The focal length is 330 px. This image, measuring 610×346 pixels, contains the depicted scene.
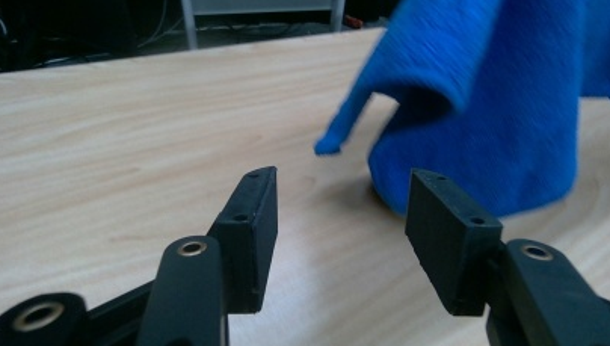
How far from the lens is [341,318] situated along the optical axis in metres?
0.180

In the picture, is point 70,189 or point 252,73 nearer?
point 70,189

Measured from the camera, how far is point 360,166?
0.268 metres

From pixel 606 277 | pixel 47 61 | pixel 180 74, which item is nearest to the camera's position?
pixel 606 277

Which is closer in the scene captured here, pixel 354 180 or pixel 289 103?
pixel 354 180

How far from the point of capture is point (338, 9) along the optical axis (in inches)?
65.50

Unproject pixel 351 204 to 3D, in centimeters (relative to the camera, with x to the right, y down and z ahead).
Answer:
(3.4, 2.3, 23.8)

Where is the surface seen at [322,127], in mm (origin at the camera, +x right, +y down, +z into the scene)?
(16, -41, 301)

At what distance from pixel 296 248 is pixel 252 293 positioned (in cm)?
13.3

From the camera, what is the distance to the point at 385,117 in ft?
1.055

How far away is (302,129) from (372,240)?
0.125 meters

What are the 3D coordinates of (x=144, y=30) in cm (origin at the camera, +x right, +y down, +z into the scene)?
(-81.4, -72.0, 167.2)

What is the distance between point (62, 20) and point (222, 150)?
161.4 centimetres

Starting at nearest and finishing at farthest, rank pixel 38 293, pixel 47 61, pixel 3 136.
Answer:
pixel 38 293
pixel 3 136
pixel 47 61

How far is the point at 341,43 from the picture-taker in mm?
438

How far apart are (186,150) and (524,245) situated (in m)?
0.245

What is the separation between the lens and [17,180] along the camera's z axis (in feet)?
0.750

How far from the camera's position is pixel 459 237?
72 millimetres

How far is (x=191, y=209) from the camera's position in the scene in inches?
8.80

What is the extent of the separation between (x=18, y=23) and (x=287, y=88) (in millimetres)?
1660

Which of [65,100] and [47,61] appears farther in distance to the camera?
[47,61]

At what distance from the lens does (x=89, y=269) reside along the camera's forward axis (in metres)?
0.188

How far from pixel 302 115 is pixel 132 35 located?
1288 mm
